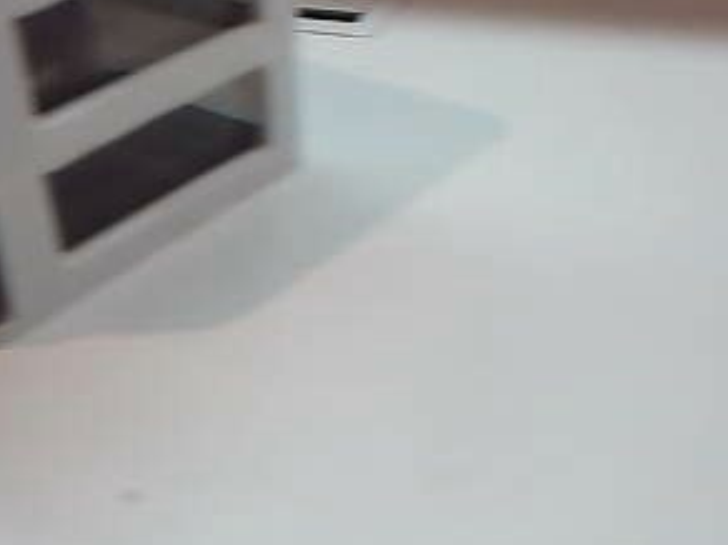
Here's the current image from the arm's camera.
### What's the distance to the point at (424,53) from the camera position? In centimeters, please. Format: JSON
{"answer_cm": 55.2}

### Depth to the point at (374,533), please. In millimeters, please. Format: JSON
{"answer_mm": 292}

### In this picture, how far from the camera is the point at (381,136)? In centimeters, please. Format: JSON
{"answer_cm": 47.9}

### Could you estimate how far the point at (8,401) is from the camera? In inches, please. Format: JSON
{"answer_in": 13.3}

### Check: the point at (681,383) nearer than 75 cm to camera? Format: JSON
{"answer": true}

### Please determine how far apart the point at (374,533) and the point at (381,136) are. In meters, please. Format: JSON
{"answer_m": 0.225}

